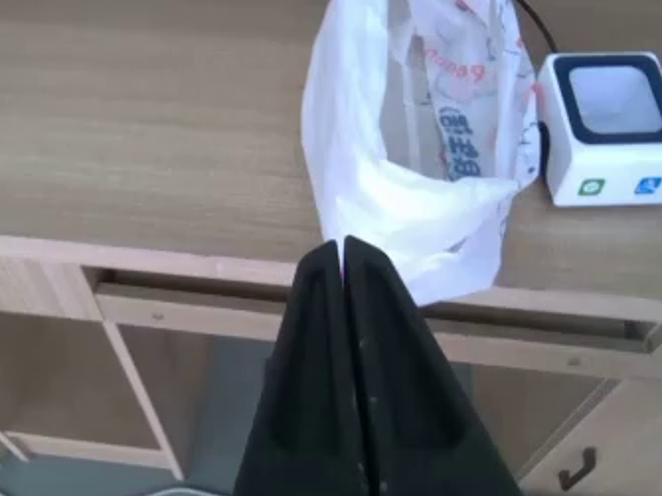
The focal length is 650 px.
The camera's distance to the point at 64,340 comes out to 41.5 inches.
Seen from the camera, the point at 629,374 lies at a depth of 23.8 inches.
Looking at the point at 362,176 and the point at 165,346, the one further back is the point at 165,346.
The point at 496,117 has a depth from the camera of 21.1 inches.
